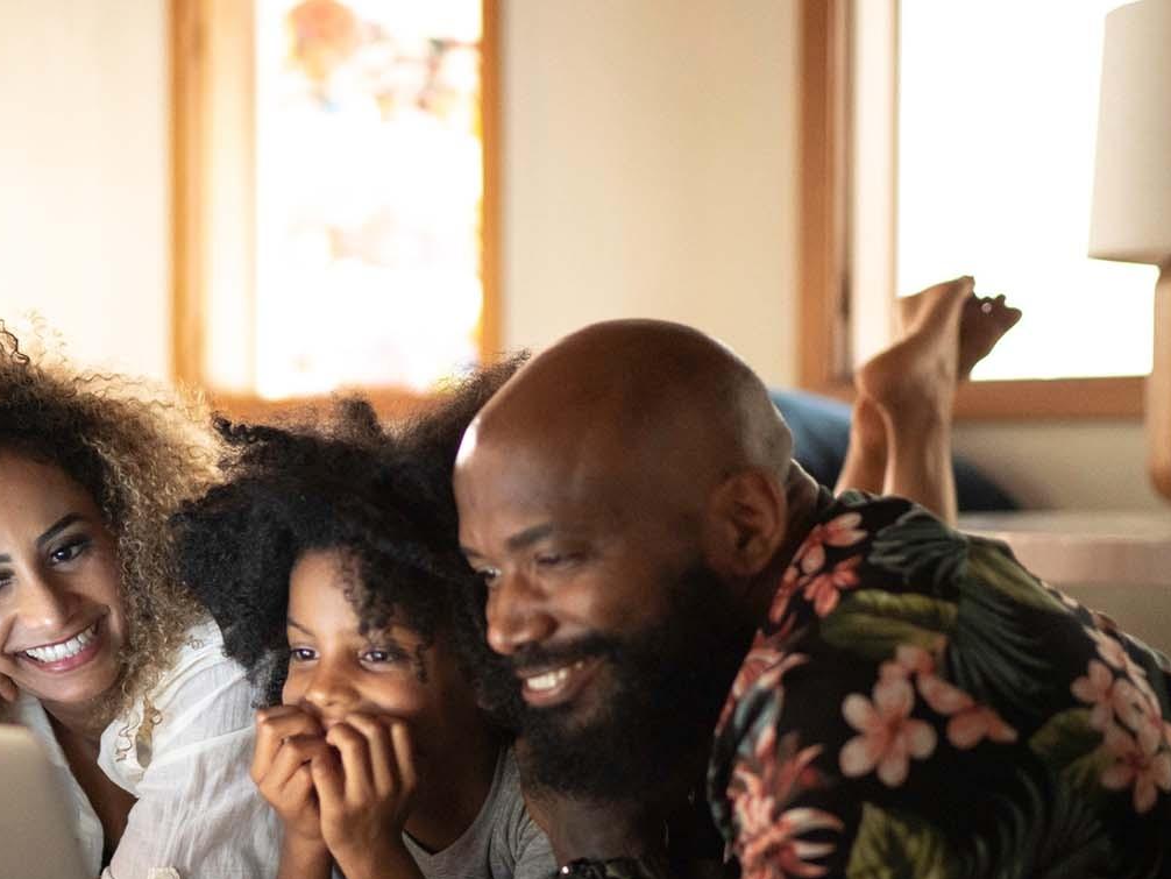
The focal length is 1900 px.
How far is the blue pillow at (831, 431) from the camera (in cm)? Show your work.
Edge pixels: (771, 393), (1021, 510)
Actual size ≈ 41.9 cm
Apparent size = √((1021 − 771)² + (510 − 393)²) = 276 px
Distance from the camera = focal length × actual size ÷ apparent size = 1900 × 41.9 ÷ 276 = 288.4 cm
